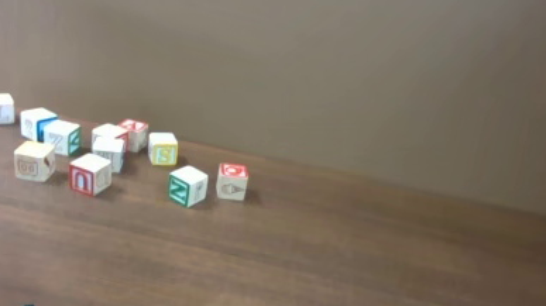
The straight-line distance between the surface at 75,66 and the surface at 230,47 is 208 millimeters.
The distance from the camera to the surface at 230,47 is 577 millimeters.
The camera sees the surface at 106,79 at a depth of 602 millimeters.
The distance between the lens and the surface at 75,66 is 597 millimeters.
